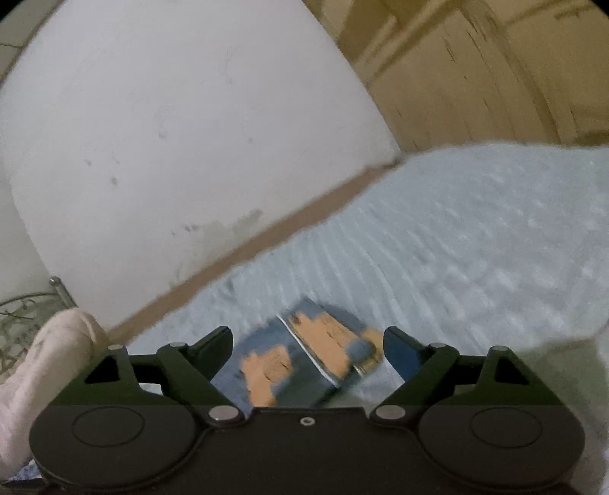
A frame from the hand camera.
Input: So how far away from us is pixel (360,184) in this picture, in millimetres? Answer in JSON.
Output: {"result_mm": 1045}
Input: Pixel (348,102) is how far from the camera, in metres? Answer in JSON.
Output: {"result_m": 1.182}
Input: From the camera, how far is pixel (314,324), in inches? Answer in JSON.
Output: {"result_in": 9.3}
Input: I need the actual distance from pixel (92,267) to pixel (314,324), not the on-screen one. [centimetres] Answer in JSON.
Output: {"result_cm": 183.7}
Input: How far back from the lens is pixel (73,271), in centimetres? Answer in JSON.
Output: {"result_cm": 144.4}
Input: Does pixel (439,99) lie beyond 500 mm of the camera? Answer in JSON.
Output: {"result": true}
